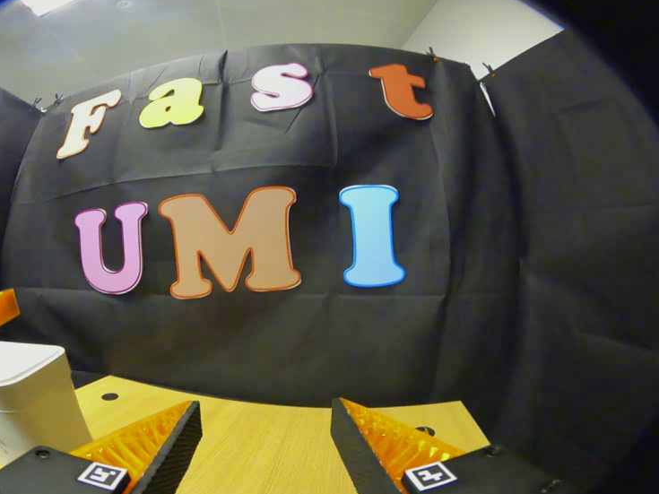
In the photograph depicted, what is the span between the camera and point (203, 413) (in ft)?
1.655

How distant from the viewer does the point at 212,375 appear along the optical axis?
642 mm

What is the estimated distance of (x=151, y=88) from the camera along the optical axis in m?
0.801

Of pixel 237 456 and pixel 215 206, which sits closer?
pixel 237 456

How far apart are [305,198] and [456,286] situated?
444mm

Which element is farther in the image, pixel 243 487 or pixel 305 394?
pixel 305 394

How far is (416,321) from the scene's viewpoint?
2.211ft

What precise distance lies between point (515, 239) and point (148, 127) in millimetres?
1165

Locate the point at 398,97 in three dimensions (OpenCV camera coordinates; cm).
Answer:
(24.0, -53.6, 80.4)

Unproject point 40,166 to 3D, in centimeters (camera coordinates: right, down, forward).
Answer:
(-98.2, -41.8, 64.4)

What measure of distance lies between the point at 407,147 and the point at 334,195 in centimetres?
26.9

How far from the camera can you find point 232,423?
47.8cm

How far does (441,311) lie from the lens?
68.0 cm

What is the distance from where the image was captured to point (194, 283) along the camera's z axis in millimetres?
665

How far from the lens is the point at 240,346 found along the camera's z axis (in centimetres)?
65.5

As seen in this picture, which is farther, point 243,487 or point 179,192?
point 179,192

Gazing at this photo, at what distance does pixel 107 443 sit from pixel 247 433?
50.5cm

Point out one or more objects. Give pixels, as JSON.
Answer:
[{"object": "white desktop bin", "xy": [12, 392]}]
